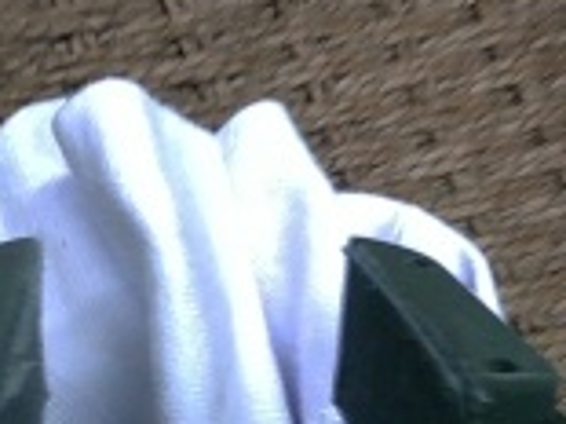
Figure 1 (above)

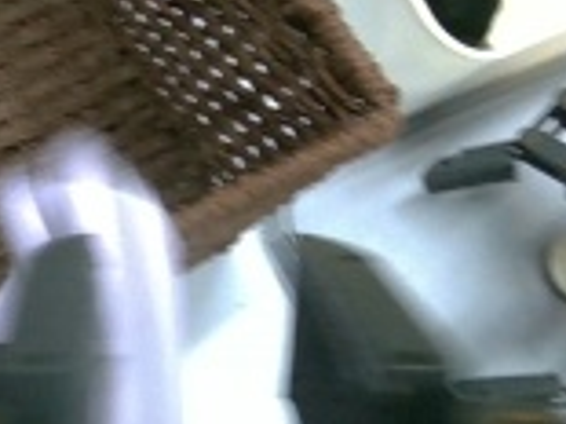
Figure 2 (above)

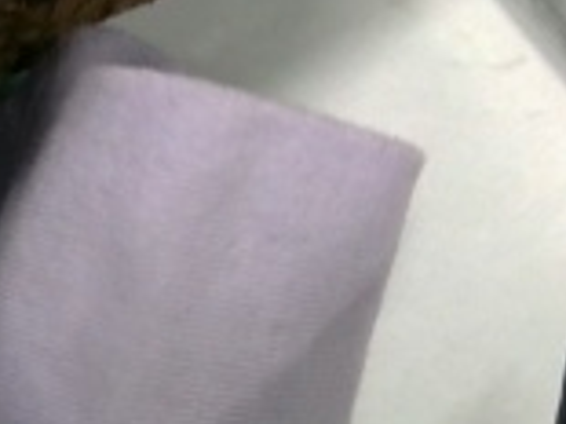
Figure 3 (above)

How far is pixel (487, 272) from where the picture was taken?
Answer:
The depth is 0.154 m.
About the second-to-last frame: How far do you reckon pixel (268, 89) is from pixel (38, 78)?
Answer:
Roughly 0.107 m in a straight line.
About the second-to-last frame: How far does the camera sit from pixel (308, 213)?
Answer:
0.368 m or so.
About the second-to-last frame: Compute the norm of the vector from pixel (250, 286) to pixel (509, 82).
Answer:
It's about 0.202 m.
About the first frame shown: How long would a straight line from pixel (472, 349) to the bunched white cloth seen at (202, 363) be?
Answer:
I'd say 0.038 m.
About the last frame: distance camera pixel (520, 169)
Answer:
Maybe 0.166 m.
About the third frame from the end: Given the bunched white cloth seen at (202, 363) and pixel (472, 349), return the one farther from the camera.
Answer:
Probably the bunched white cloth seen at (202, 363).
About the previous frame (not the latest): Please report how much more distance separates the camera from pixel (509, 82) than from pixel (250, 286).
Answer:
Looks like 0.118 m.
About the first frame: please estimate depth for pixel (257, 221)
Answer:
It's roughly 0.130 m from the lens.
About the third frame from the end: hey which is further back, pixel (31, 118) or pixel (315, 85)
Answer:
That's pixel (315, 85).
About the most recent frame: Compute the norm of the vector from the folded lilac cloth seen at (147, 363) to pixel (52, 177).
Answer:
~0.027 m
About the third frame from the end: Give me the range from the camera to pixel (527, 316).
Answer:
Approximately 0.192 m.
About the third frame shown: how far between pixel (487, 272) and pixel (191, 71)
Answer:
approx 0.065 m
